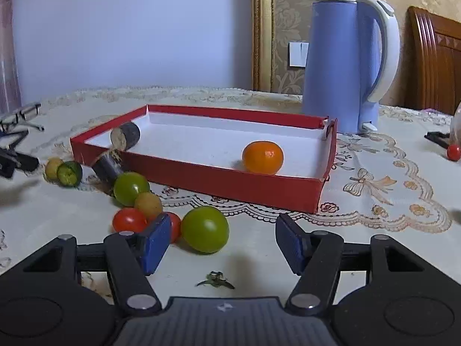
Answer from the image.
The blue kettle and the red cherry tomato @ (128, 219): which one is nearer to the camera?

red cherry tomato

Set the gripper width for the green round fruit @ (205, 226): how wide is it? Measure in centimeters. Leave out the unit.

3.5

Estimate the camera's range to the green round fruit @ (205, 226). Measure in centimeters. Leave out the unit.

18.9

